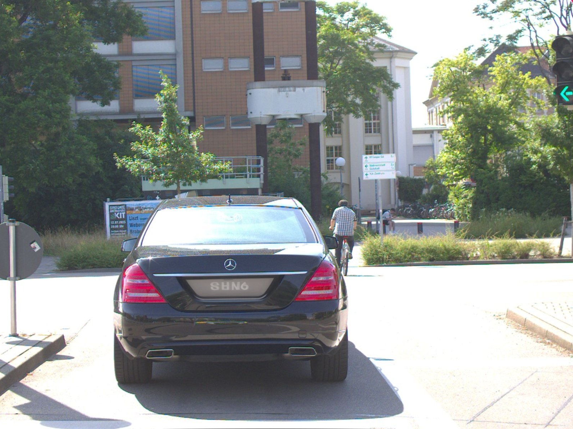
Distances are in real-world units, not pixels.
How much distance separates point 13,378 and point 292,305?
8.08 ft

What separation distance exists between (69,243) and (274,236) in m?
39.5

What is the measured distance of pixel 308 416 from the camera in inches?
334

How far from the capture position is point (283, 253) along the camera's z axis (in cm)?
890

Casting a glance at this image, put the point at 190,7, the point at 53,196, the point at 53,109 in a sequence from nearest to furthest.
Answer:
1. the point at 53,109
2. the point at 53,196
3. the point at 190,7

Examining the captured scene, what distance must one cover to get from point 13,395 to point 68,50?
43.1 m

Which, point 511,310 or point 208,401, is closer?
point 208,401

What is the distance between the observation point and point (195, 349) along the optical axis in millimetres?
8613

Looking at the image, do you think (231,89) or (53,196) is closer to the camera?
(53,196)

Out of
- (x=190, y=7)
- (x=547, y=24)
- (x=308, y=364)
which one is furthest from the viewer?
(x=190, y=7)

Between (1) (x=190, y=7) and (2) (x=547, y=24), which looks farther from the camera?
(1) (x=190, y=7)

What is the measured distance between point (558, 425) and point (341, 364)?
189cm

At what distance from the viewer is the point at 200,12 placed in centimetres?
7648

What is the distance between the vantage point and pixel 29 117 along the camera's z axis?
163ft

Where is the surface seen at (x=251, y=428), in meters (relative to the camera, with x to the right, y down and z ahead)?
(-0.23, 1.39, 8.01)

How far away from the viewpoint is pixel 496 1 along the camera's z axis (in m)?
65.5

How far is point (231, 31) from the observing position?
76.5 meters

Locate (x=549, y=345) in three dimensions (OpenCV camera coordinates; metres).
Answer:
(2.60, 1.29, 12.22)

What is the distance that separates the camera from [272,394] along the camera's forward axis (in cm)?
936

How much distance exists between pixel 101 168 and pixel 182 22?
2695 centimetres

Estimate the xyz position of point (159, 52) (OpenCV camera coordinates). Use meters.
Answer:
(-7.97, -10.08, 76.71)

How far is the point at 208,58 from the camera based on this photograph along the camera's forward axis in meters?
76.5

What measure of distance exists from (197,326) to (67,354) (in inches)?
148
